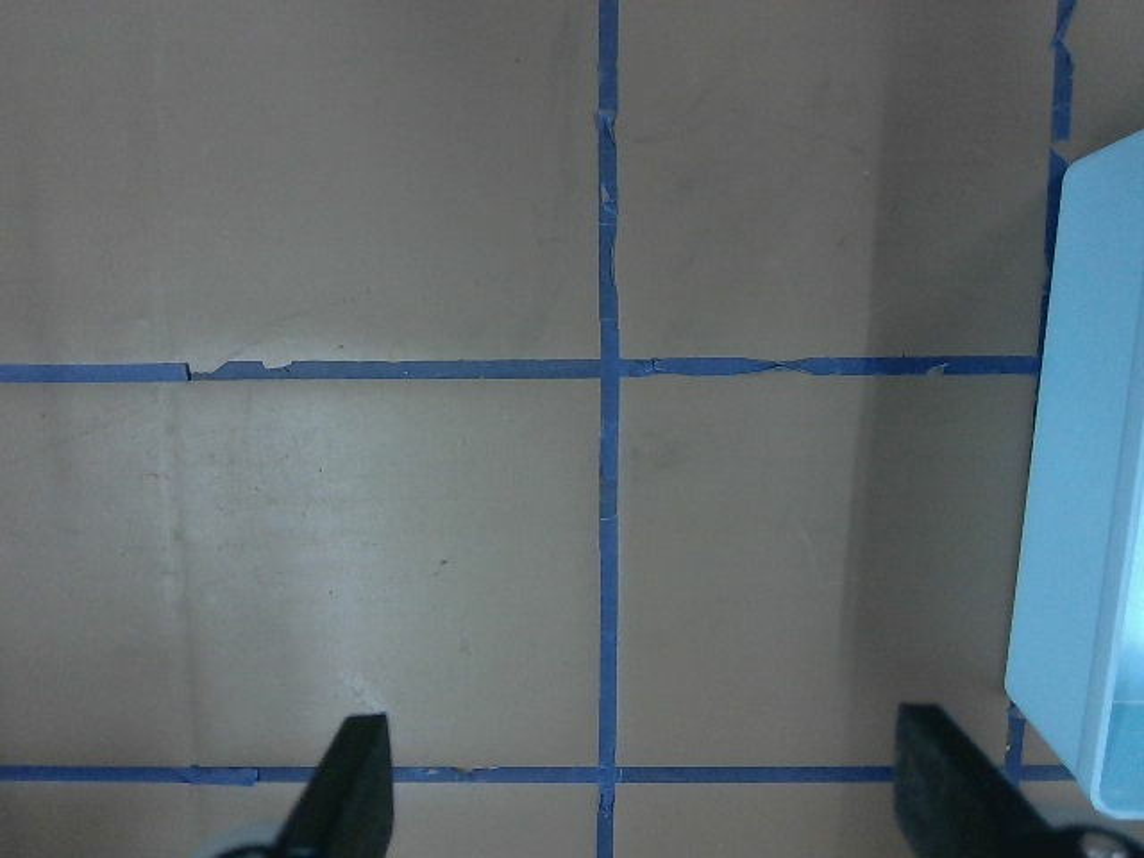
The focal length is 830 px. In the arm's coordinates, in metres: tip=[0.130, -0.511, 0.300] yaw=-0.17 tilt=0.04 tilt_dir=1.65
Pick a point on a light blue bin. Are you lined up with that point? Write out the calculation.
Light blue bin: pixel (1075, 680)
Where the gripper would land: (604, 491)
Gap right in the picture ≈ 0.222 m
Gap up in the picture ≈ -0.085 m
Picture right, in the arm's axes = (cos(yaw), sin(yaw)) = (cos(-0.17), sin(-0.17)) = (0.986, -0.169)
Picture up, in the arm's axes = (-sin(yaw), cos(yaw)) = (0.169, 0.986)
Move = gap right × picture right + gap up × picture up = 0.222 × (0.986, -0.169) + (-0.085) × (0.169, 0.986) = (0.205, -0.121) m
Target = tip + move = (0.130, -0.511) + (0.205, -0.121) = (0.335, -0.632) m
Length of the move = √(0.205² + (-0.121)²) = 0.238 m
Lined up (within 0.02 m)? 0.238 ≥ 0.02, so no
